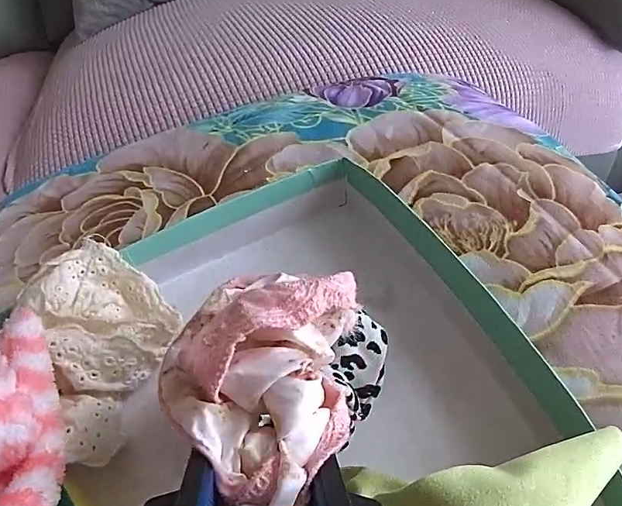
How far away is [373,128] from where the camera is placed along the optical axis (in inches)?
12.54

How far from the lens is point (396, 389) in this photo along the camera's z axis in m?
0.187

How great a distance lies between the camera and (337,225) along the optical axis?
0.828 feet

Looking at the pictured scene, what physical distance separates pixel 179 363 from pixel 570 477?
0.384 feet

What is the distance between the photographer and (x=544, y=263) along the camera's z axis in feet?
0.709

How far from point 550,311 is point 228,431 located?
157mm

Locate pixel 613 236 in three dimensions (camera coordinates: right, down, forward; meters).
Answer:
(0.169, -0.016, 0.228)

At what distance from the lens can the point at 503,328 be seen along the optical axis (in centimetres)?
17.7

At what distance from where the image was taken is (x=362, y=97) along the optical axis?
356 millimetres

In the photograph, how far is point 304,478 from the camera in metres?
0.101

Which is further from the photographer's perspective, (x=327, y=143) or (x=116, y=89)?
(x=116, y=89)

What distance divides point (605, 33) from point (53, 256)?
699 mm

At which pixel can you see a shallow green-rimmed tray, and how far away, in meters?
[478,296], 0.188 meters

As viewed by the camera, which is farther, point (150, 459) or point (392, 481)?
point (150, 459)

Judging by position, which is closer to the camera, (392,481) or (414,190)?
(392,481)

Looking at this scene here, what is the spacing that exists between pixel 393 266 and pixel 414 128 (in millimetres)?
130

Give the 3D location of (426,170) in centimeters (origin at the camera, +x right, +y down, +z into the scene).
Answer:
(7.0, -5.1, 28.0)

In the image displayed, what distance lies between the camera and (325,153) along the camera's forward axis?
0.998ft
